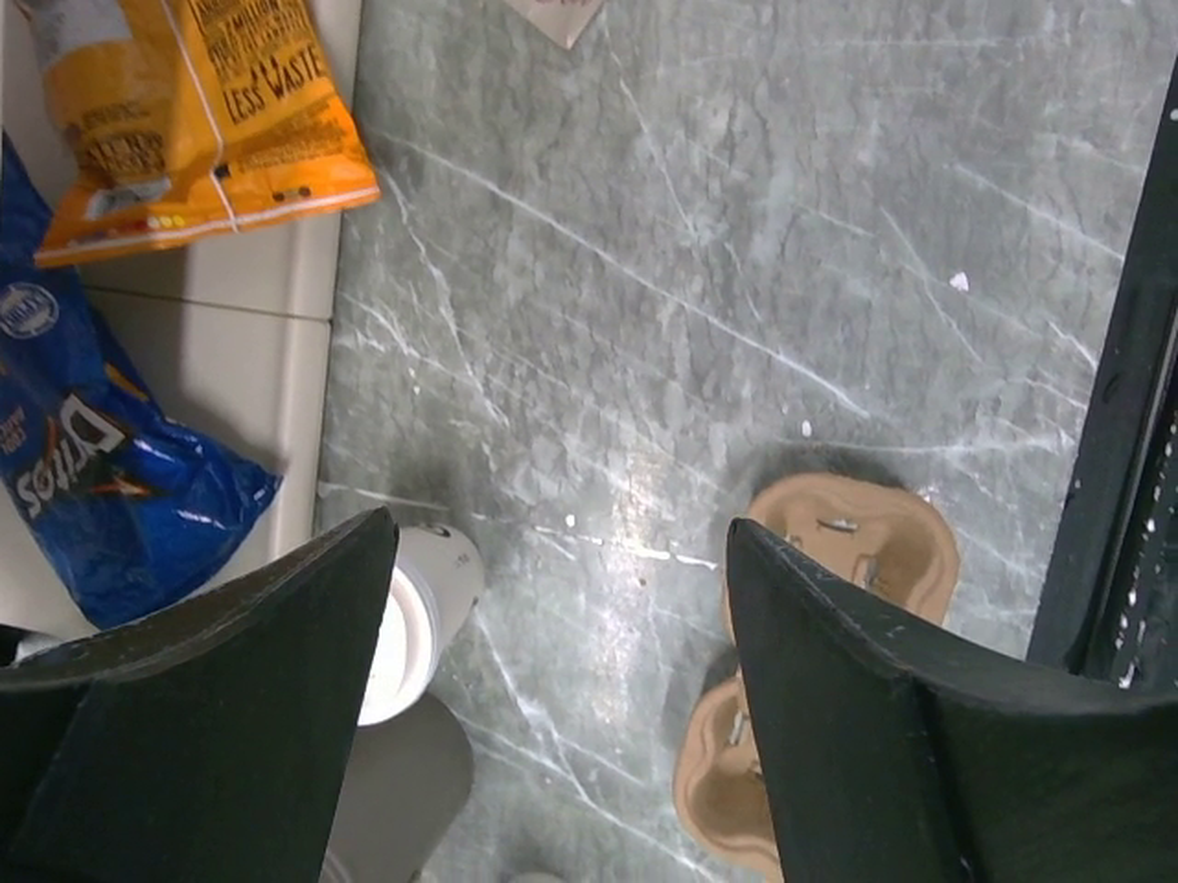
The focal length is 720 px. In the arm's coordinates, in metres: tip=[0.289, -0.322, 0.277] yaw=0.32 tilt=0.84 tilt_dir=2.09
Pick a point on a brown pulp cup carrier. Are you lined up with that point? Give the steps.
Brown pulp cup carrier: pixel (873, 534)
Where the gripper would land if lowered vertically: (680, 449)
Offset right in the picture: about 0.104 m
Offset up in the picture: about -0.043 m
Picture right, in the arm's axes = (cos(yaw), sin(yaw)) = (cos(0.32), sin(0.32)) = (0.949, 0.315)
Picture up, in the arm's axes = (-sin(yaw), cos(yaw)) = (-0.315, 0.949)
Move = offset right * picture right + offset up * picture up = 0.104 * (0.949, 0.315) + (-0.043) * (-0.315, 0.949) = (0.112, -0.008) m
New position = tip + move = (0.289, -0.322) + (0.112, -0.008) = (0.401, -0.330) m
Length of the move = sqrt(0.112^2 + (-0.008)^2) = 0.112 m
Lined up (within 0.02 m)? 0.112 >= 0.02, so no
